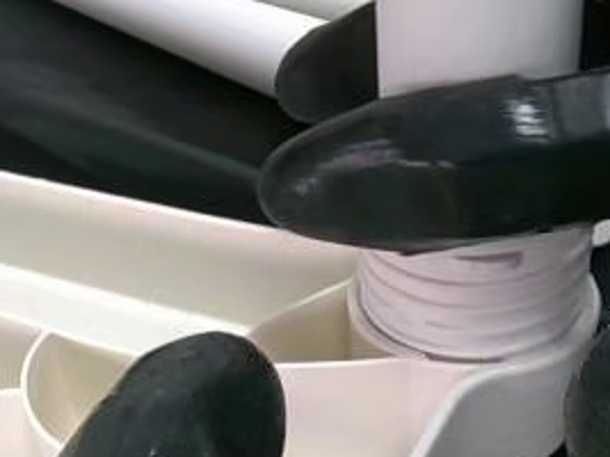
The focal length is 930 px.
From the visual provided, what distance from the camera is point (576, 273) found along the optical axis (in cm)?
18.1

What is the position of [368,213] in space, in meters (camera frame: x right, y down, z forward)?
(0.010, -0.002, 0.153)

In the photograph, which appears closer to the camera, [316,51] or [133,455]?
[133,455]

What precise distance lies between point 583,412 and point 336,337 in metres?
0.113

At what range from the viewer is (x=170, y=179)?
1.002ft

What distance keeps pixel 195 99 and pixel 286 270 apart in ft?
0.477

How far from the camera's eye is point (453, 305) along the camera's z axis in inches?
6.93

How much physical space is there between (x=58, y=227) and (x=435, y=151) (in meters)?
0.133

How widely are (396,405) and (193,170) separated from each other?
0.458 feet

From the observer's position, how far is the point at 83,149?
32.0cm

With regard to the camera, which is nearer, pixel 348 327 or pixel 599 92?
pixel 599 92

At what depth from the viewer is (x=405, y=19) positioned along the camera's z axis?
6.34 inches

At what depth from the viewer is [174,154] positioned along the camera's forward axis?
30.8 centimetres

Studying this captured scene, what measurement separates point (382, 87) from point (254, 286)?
0.237ft

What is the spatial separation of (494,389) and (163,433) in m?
0.121

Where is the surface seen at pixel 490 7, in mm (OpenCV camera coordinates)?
(30, -35, 153)

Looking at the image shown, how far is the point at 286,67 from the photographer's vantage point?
0.758 ft

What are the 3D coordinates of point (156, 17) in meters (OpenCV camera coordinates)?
(-0.057, -0.081, 0.374)

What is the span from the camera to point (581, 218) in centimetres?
14.9

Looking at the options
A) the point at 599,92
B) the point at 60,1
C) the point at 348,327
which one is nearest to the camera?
the point at 599,92

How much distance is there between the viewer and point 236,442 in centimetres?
8.6

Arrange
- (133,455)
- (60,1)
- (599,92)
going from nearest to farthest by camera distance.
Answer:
(133,455) < (599,92) < (60,1)
